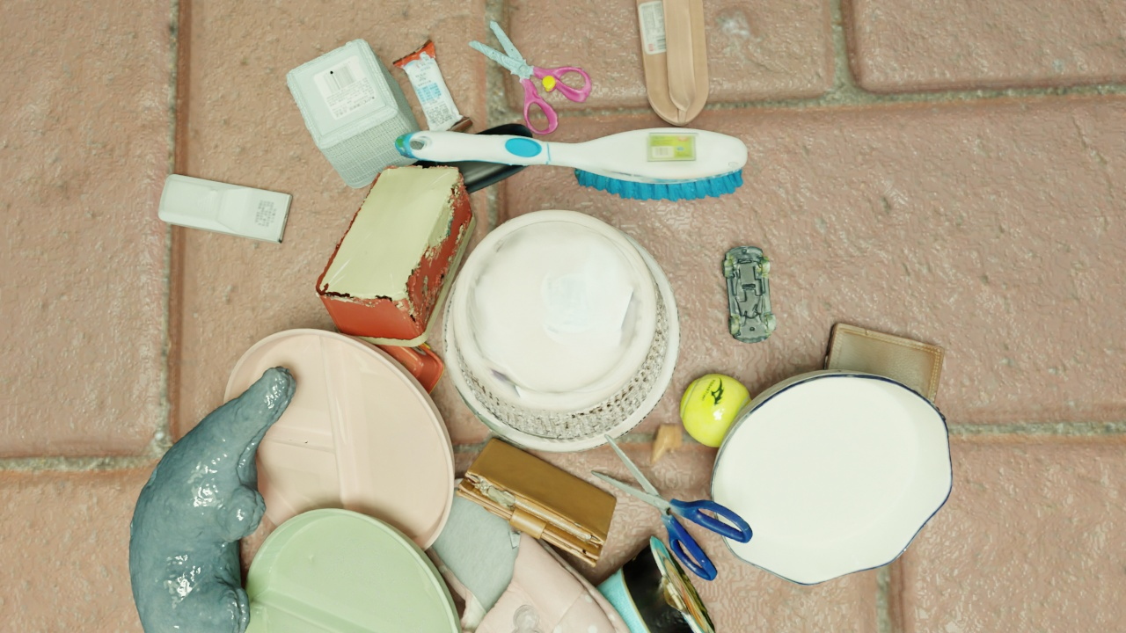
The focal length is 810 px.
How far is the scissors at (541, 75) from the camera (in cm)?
79.4
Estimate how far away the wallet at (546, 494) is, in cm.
70.4
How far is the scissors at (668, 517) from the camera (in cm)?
70.0
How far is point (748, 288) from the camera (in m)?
0.735
